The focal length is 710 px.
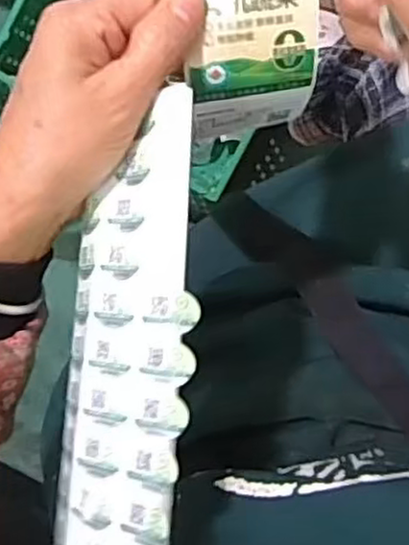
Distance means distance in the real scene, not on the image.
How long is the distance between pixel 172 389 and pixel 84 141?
10.4 cm

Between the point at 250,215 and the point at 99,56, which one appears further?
the point at 250,215

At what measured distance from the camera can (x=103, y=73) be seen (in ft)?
0.919

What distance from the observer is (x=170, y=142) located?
288mm

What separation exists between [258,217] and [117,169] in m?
0.321

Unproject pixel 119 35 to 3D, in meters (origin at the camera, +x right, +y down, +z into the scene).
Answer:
(-0.035, -0.096, 0.286)

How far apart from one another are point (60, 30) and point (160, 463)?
0.174 m

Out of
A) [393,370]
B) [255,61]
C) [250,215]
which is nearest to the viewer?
[255,61]

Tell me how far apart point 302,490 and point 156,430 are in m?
0.081

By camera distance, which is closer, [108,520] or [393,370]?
[108,520]

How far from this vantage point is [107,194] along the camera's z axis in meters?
0.307

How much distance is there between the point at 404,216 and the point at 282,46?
0.825ft

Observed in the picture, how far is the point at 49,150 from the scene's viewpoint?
0.283 metres

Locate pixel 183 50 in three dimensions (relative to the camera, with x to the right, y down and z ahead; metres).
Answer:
(-0.009, -0.093, 0.296)

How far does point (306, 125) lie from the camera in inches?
38.86

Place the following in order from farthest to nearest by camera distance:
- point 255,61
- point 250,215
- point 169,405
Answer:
point 250,215, point 255,61, point 169,405

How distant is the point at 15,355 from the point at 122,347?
0.219ft

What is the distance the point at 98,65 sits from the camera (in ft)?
0.930

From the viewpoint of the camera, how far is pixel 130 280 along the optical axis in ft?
0.951

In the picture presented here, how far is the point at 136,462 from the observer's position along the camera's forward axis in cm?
27.7

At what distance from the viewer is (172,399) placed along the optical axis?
273 mm

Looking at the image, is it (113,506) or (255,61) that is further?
(255,61)

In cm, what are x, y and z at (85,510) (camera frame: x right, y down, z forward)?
(-4.8, 9.6, 28.8)
